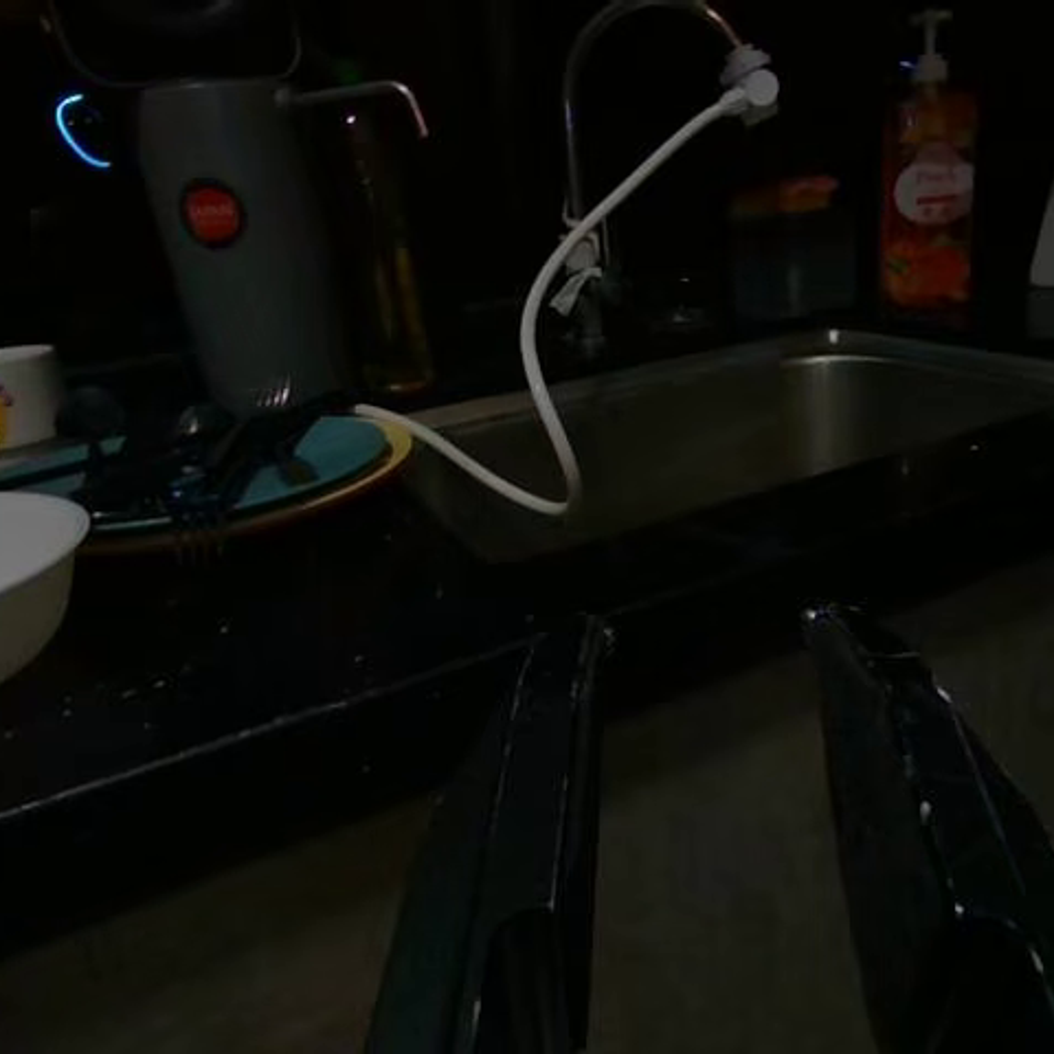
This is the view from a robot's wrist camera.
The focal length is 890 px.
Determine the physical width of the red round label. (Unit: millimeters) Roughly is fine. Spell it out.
Thirty-nine millimetres.
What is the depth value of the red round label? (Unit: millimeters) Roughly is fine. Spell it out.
Six hundred twelve millimetres.
